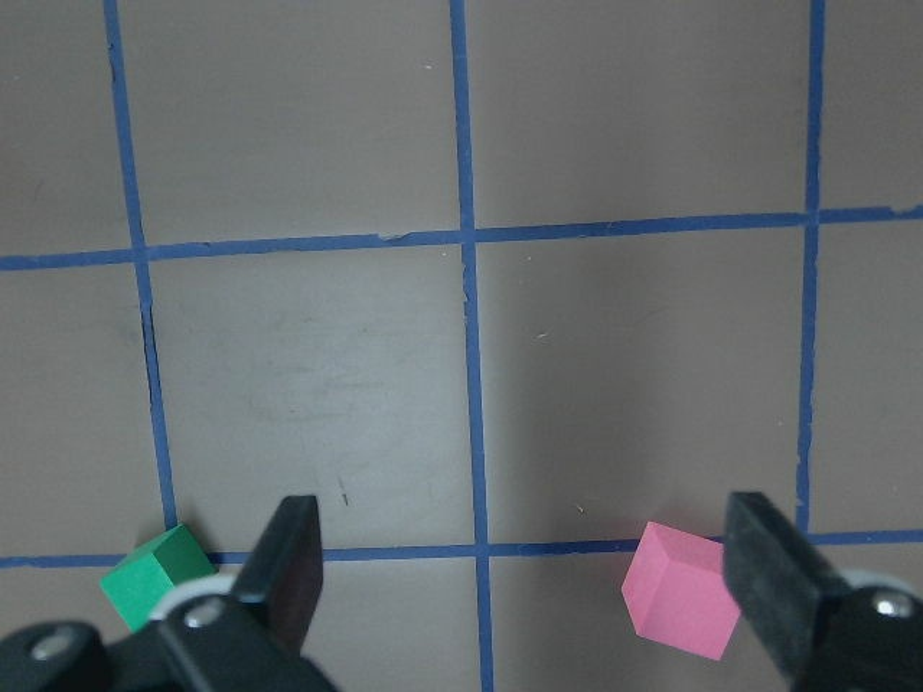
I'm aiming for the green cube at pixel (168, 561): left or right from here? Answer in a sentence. To bring the tool in line with the green cube at pixel (168, 561), nudge it left.
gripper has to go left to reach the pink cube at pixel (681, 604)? No.
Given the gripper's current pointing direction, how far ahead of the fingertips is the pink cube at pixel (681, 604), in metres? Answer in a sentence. Ignoring sideways offset, the pink cube at pixel (681, 604) is ahead of the fingertips along the gripper's pointing direction by 0.260 metres.
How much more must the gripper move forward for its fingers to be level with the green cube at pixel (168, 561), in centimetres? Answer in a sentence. The approach depth from the fingertips to the green cube at pixel (168, 561) is about 29.2 centimetres.
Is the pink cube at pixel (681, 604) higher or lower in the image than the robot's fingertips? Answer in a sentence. In the image, the pink cube at pixel (681, 604) appears lower than the robot's fingertips.
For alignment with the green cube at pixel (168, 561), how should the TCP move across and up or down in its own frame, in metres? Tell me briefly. Move 0.240 metres to the left and 0.184 metres down.
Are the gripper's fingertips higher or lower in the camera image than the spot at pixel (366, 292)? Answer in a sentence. In the camera image, the gripper's fingertips appear lower than the spot at pixel (366, 292).
